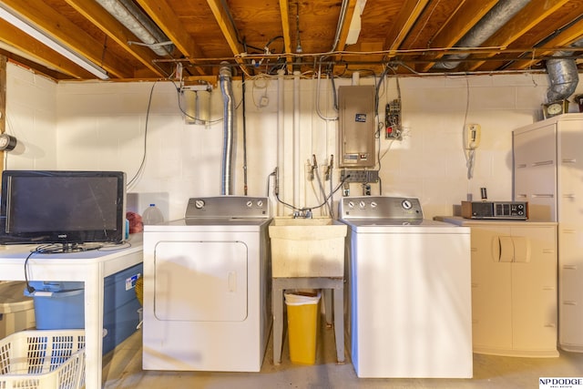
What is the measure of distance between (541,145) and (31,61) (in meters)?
4.42

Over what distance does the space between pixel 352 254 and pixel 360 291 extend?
231mm

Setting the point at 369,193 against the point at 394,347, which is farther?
the point at 369,193

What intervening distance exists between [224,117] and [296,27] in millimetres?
956

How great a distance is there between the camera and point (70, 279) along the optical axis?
1402 millimetres

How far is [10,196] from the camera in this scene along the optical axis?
5.10 feet

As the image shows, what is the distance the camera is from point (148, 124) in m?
2.60

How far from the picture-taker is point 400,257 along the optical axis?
160cm

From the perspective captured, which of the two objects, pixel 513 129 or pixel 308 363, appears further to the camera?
pixel 513 129

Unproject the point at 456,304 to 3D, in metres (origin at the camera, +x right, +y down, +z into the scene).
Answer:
(0.99, 0.66, 1.59)

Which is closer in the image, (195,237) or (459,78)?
(195,237)

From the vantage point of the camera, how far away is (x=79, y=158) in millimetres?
2619

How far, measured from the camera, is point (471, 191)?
2.47m

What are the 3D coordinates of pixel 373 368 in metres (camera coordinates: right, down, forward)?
(0.50, 1.06, 1.61)

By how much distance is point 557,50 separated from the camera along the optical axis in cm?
206

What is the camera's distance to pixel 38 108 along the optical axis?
245 centimetres

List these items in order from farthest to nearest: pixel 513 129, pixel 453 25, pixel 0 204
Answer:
pixel 513 129 > pixel 453 25 > pixel 0 204

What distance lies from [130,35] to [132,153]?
1.05 m

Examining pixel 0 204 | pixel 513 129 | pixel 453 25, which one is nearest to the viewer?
pixel 0 204

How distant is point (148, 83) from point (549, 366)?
395cm

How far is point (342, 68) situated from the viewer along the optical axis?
248 cm

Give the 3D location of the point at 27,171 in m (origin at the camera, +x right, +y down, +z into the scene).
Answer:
(-1.58, -0.14, 1.59)

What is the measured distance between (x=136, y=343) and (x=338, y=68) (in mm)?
2882
